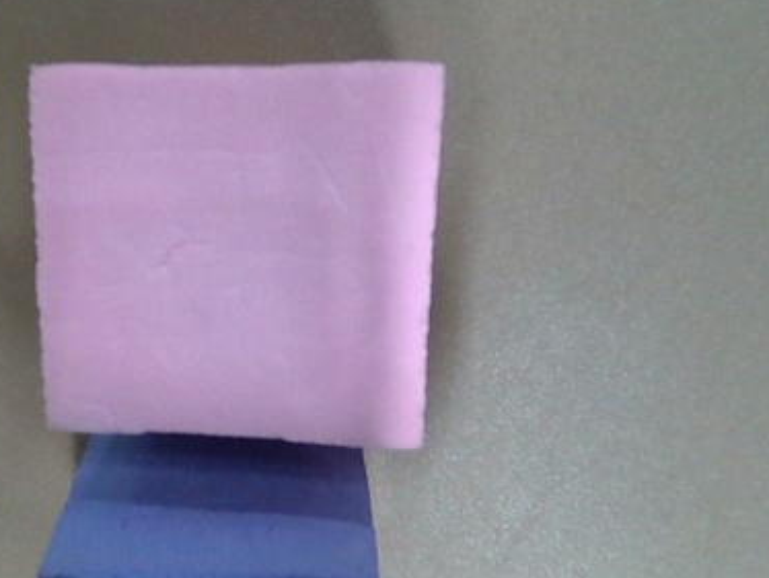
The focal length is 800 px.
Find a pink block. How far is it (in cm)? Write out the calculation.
Location: (235, 214)
Opposite edges: (40, 255), (430, 255)
Apparent size = 430 - 40 = 390 px
True size ≈ 6.0 cm
Depth = focal length × true size / apparent size = 800 × 6.0 / 390 = 12.3 cm
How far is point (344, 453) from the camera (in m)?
0.153
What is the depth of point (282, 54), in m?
0.173
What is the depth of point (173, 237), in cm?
12.1
